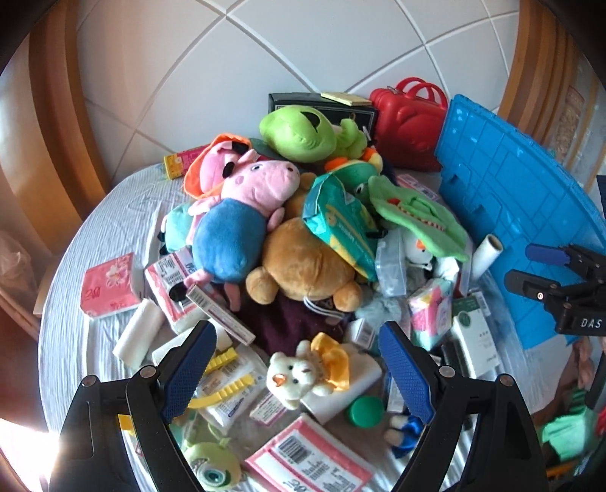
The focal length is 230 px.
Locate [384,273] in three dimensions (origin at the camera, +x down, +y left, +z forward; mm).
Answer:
(18, -102, 266)

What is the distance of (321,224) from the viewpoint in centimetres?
24.8

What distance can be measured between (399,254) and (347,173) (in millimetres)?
175

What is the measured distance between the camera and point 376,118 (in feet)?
1.715

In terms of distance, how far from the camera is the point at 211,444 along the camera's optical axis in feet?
0.603

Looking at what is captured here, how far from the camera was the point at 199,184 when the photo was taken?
0.349 m

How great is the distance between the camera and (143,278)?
34.6 centimetres

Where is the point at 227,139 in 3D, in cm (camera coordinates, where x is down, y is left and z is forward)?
(-19.7, 11.7, 33.6)

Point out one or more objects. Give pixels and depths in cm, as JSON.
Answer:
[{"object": "diaper pack", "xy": [337, 223], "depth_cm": 25.2}, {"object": "grey bedcover", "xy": [110, 204], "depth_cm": 47.0}, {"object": "yellow bow", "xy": [335, 362], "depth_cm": 23.5}, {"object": "brown bear", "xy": [307, 261], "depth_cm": 25.9}, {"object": "green cap", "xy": [365, 412], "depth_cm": 21.7}, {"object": "yellow clips", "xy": [222, 361], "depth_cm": 25.4}]

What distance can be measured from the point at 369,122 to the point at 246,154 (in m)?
0.412

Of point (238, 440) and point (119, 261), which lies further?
point (119, 261)

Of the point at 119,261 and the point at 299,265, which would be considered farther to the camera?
the point at 119,261

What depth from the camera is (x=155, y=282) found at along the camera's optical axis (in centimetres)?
28.5

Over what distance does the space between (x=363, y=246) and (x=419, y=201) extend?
0.625 feet

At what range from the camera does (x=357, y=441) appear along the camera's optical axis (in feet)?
0.720

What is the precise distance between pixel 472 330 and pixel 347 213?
11.08 inches

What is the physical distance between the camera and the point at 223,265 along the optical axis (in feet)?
0.859

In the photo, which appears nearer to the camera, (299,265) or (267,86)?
(299,265)
